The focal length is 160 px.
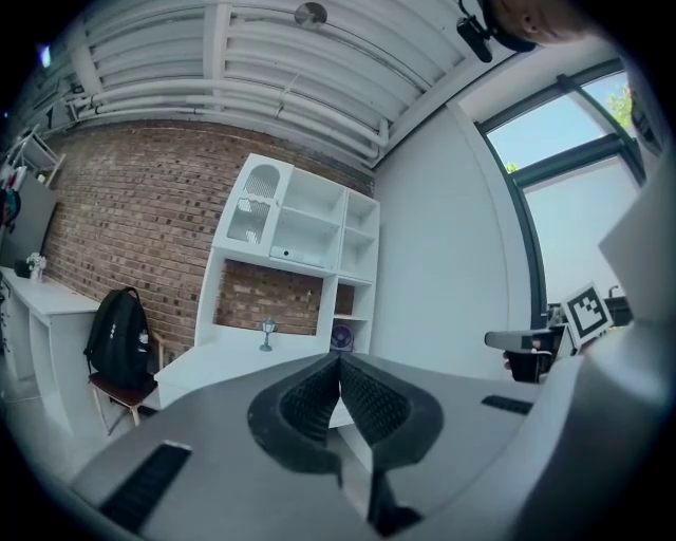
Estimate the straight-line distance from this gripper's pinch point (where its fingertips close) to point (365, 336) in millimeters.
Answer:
1019

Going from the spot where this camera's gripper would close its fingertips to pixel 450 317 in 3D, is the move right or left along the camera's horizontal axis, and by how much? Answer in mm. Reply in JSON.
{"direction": "right", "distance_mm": 609}

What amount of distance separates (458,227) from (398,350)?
35.35 inches

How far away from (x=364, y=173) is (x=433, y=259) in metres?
1.43

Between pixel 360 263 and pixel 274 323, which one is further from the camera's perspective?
pixel 360 263

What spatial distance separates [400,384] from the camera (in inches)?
2.43

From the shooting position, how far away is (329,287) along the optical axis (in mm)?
1062

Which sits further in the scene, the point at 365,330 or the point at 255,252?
the point at 365,330

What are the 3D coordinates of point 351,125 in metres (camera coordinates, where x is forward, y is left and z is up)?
(1.148, -0.111, 1.313)

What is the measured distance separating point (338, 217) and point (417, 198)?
0.67 m

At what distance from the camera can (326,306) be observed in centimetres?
103.9

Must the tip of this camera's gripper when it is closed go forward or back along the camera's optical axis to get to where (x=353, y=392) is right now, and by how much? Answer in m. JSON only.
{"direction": "back", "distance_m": 0.024}

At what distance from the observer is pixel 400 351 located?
3.280 ft

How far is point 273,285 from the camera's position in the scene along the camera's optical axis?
1125mm

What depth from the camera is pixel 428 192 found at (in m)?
1.06

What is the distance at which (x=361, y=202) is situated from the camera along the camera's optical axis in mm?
1256

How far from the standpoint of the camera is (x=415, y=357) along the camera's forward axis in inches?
34.73

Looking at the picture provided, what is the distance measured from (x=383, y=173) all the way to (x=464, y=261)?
4.613 feet

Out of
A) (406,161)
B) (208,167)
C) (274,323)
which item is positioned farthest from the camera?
(406,161)

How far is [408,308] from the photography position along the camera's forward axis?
1043 millimetres

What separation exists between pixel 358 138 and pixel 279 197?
119.1cm

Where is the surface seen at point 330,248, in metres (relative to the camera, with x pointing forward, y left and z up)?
(1.144, 0.064, 0.155)

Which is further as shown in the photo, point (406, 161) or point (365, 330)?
point (406, 161)

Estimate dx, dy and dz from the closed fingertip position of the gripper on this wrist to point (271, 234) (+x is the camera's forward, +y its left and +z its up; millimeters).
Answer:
(735, 383, 257)

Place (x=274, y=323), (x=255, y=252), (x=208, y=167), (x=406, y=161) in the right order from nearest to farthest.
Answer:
(x=255, y=252)
(x=274, y=323)
(x=208, y=167)
(x=406, y=161)

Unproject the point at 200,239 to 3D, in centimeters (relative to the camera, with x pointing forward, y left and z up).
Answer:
(94.6, 101.8, 22.8)

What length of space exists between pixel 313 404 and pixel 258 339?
1079 mm
